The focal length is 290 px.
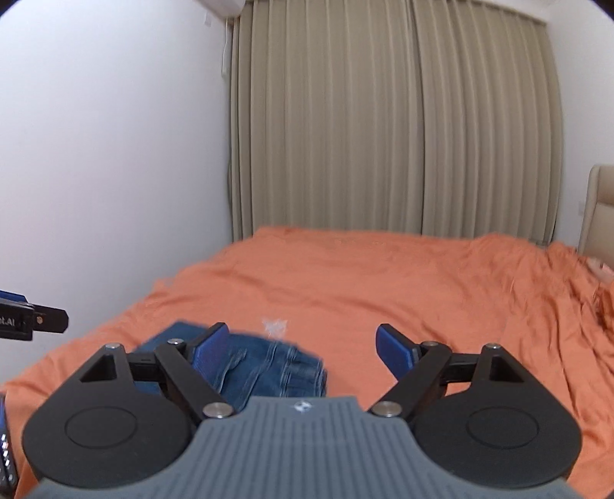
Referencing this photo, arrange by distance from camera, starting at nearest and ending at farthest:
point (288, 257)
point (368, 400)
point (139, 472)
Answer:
1. point (139, 472)
2. point (368, 400)
3. point (288, 257)

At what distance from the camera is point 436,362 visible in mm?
80

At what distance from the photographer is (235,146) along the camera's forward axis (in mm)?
1659

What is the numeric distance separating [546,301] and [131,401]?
97.9 cm

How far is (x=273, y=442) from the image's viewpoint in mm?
46

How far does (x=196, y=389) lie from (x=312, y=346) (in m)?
0.490

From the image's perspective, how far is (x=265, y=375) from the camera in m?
0.392

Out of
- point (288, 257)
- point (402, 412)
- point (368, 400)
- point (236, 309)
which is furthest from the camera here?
point (288, 257)

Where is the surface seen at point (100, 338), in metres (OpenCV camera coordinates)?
(-0.452, 0.167, 0.485)

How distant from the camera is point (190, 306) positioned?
64.9cm

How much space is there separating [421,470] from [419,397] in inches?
1.03

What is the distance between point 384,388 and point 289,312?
0.309 metres

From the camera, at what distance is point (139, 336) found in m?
0.512

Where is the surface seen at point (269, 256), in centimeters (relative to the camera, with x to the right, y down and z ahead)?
(-14.4, -1.9, 105.9)

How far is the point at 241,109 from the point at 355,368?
1.654m

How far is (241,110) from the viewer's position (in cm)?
157.0

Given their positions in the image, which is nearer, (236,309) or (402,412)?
(402,412)

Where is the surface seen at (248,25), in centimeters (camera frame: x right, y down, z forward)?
(-38.2, -151.3, 133.2)

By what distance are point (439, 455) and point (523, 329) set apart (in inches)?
29.19

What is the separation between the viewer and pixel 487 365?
0.072m

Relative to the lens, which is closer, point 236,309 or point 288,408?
point 288,408

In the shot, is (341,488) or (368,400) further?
(368,400)

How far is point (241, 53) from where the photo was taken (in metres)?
1.414
